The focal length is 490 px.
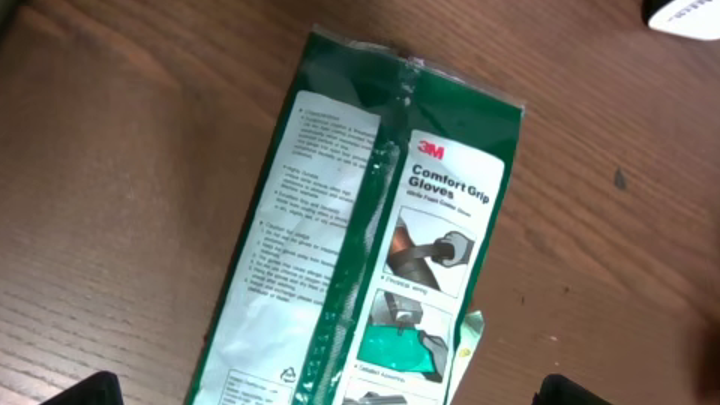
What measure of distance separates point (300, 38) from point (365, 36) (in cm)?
4.2

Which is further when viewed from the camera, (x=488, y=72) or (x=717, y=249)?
(x=717, y=249)

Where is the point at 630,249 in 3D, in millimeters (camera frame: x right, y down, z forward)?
(204, 36, 380)

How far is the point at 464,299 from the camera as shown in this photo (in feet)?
0.906

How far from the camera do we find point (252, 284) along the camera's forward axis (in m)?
0.256

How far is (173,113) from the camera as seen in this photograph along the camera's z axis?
26.4cm

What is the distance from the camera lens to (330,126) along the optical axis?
278 mm

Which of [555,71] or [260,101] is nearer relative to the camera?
[260,101]

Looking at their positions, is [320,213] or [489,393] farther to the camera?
[489,393]

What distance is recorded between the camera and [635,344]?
37.5 centimetres

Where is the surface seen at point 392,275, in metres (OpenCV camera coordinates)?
(0.017, 0.039, 0.262)

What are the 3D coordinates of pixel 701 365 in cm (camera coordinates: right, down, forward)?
(27.2, 13.1, 40.0)

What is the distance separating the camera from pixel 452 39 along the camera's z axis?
335 mm

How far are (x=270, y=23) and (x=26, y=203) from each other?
0.544ft

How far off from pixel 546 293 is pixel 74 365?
0.983 feet

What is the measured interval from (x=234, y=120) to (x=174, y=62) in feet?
0.147

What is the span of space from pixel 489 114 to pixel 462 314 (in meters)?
0.121

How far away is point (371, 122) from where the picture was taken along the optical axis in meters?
0.282

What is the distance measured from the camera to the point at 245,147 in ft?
0.907

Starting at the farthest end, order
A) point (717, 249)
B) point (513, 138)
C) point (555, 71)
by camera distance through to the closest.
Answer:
point (717, 249) > point (555, 71) > point (513, 138)

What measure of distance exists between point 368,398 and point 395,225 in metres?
0.092

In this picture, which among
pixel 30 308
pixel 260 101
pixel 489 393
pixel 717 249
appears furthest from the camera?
pixel 717 249

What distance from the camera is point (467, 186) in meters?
0.285
